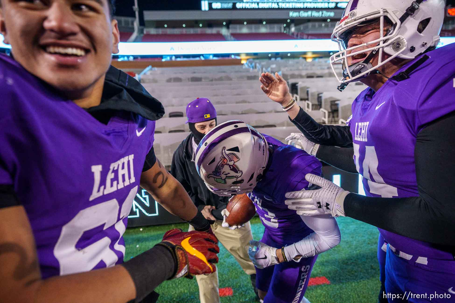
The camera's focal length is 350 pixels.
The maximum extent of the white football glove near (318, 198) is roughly 22 centimeters.
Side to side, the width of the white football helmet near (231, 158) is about 25 centimeters.
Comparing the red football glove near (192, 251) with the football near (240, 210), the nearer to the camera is the red football glove.
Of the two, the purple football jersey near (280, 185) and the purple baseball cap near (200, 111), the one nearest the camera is the purple football jersey.
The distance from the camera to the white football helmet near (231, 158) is 124 centimeters.
